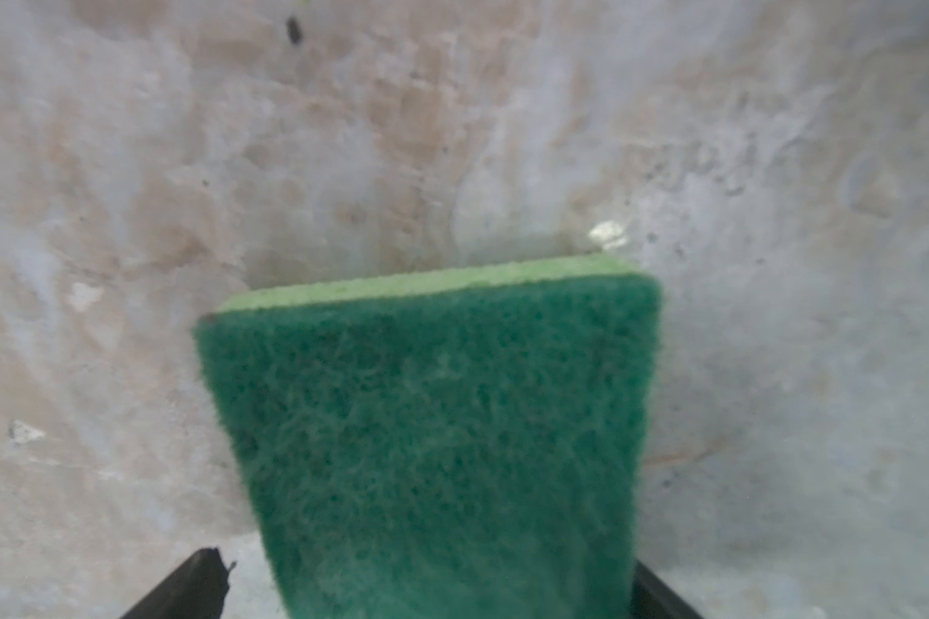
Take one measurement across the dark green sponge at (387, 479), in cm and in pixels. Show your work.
Actual size ≈ 6.6 cm
Opposite edges: (245, 479), (634, 479)
Size in the image = 634 − 245 = 389 px
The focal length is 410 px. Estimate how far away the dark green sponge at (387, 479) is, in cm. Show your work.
Depth = focal length × actual size ÷ size in the image = 410 × 6.6 ÷ 389 = 7.0 cm
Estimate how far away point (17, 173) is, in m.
0.076
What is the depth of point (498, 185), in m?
0.069
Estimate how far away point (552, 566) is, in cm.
7.2
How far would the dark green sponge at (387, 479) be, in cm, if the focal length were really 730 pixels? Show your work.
Depth = focal length × actual size ÷ size in the image = 730 × 6.6 ÷ 389 = 12.4 cm
